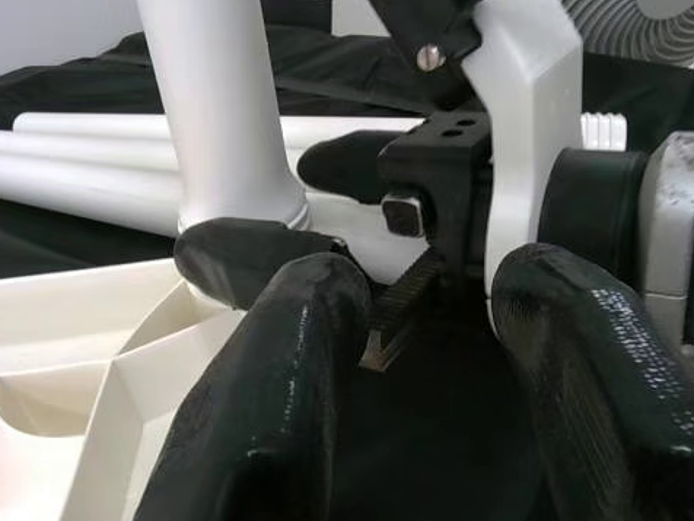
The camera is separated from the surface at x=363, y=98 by 449 millimeters.
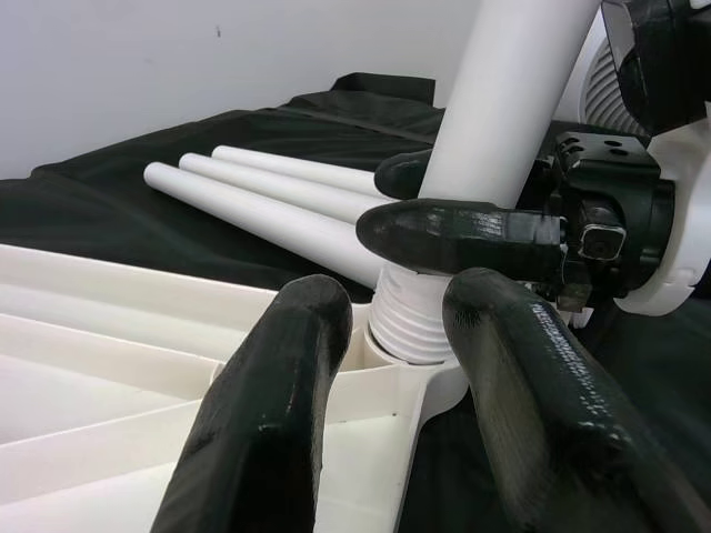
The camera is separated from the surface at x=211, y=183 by 371 millimeters.
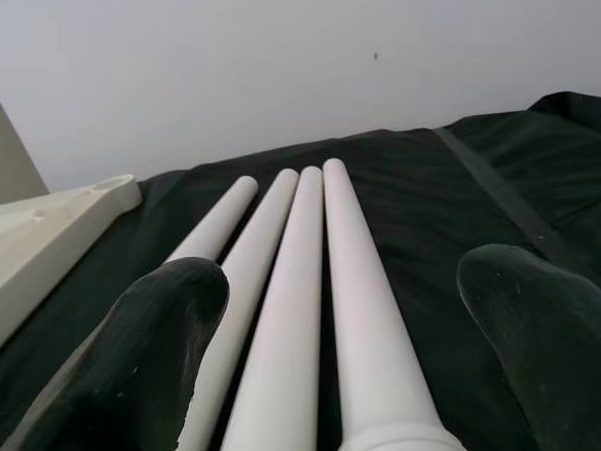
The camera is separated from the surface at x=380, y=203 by 383 millimeters.
